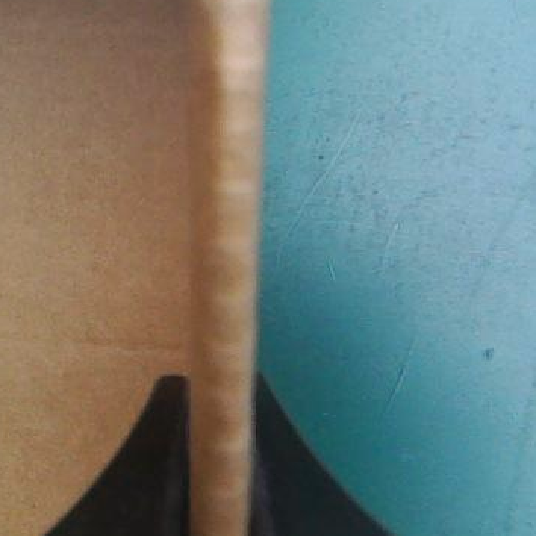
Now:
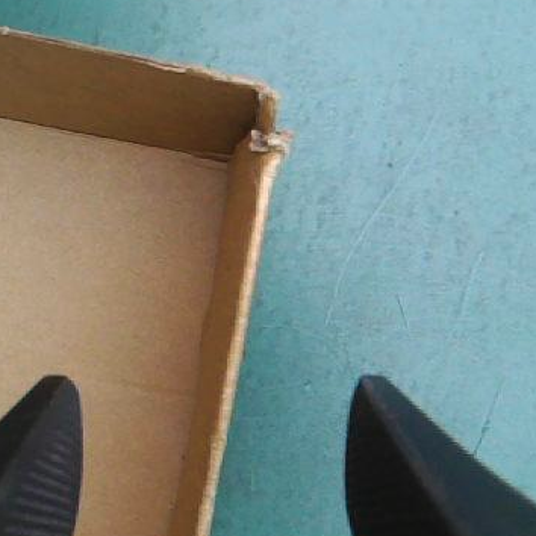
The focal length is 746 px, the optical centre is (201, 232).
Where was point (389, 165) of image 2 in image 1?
[320, 157]
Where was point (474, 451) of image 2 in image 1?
[391, 394]
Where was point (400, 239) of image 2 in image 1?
[329, 216]
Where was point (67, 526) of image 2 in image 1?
on the gripper
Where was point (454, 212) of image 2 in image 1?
[374, 192]
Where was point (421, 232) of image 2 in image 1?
[346, 209]
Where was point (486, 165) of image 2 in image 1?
[400, 153]
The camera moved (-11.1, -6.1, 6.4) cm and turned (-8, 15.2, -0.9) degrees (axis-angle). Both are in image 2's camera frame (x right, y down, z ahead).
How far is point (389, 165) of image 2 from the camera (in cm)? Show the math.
Match in image 1: (320, 157)
Lens distortion: small
Without the rotation = (320, 157) rotated by (8, -15.2, 0.9) degrees = (123, 50)
Shift in x = 123 - 389 = -266 px
Pixels from centre = 123 - 201 = -78 px
Depth = (focal length * move right - pixels from centre * move ahead) / shift = (746 * (-11.1) - (-78) * 6.4) / (-266) = (-8280.6 - (-499.2)) / (-266) = -7781.4 / (-266) = 29.3 cm
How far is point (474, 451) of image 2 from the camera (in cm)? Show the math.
Match in image 1: (391, 394)
Lens distortion: small
Without the rotation = (391, 394) rotated by (8, -15.2, 0.9) degrees = (186, 285)
Shift in x = 186 - 474 = -288 px
Pixels from centre = 186 - 201 = -15 px
Depth = (focal length * move right - pixels from centre * move ahead) / shift = (746 * (-11.1) - (-15) * 6.4) / (-288) = (-8280.6 - (-96)) / (-288) = -8184.6 / (-288) = 28.4 cm
